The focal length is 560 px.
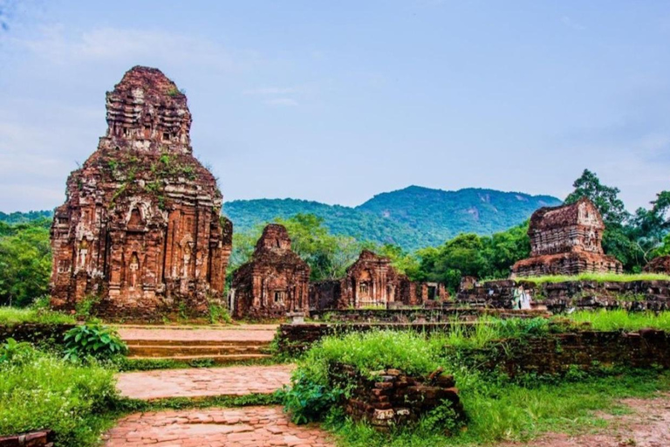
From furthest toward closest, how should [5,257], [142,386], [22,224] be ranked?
1. [22,224]
2. [5,257]
3. [142,386]

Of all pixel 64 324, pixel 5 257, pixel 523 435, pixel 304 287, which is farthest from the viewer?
pixel 5 257

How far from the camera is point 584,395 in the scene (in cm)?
799

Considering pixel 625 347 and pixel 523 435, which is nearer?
pixel 523 435

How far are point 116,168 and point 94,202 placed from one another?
1533mm

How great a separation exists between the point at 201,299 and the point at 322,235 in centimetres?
3387

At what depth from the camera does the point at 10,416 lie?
478 cm

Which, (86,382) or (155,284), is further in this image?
(155,284)

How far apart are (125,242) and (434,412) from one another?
620 inches

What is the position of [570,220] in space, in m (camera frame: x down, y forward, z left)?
(-0.15, 27.30, -11.46)

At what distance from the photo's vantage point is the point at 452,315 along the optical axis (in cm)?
1614

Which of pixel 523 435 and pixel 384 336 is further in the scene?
pixel 384 336

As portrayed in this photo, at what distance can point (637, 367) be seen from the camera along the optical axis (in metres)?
9.44

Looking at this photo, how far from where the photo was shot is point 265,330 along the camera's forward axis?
17375 mm

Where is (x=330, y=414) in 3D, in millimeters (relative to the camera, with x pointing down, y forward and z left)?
(2256, 6629, 57)

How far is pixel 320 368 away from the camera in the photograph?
709 centimetres

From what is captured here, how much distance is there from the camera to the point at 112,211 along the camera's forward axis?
63.6 ft

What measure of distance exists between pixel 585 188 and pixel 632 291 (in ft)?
103

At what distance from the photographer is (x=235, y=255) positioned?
59.3 meters

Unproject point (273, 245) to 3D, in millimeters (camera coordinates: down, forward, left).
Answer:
(1094, 27531, 3024)

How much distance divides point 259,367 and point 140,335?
416 cm

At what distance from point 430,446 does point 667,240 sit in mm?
38774

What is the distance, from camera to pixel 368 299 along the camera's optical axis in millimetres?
32844
